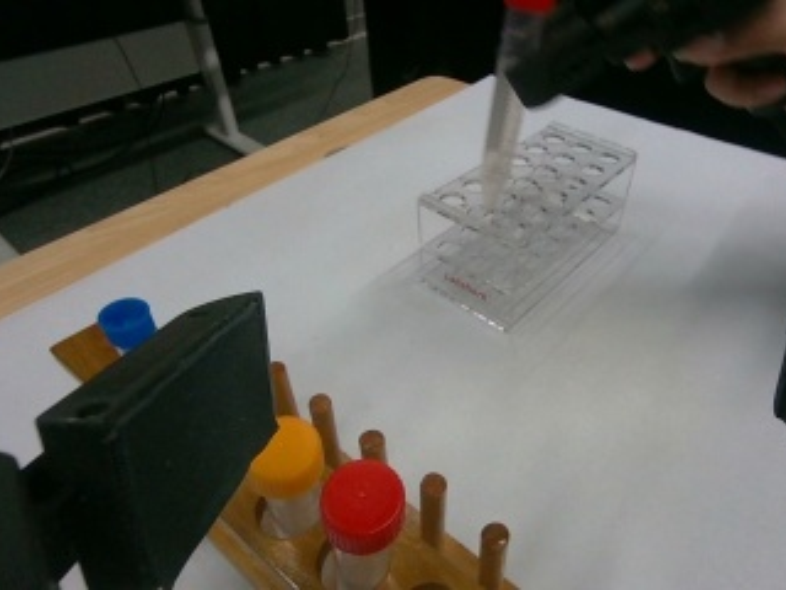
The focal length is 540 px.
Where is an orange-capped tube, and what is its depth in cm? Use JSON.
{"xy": [283, 475], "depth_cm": 14.3}
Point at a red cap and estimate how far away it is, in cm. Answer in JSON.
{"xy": [364, 490], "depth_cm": 13.1}
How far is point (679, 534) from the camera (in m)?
0.26
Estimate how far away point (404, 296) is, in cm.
38.1
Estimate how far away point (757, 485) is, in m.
0.28
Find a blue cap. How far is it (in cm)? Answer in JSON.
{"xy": [124, 315], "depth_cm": 19.0}
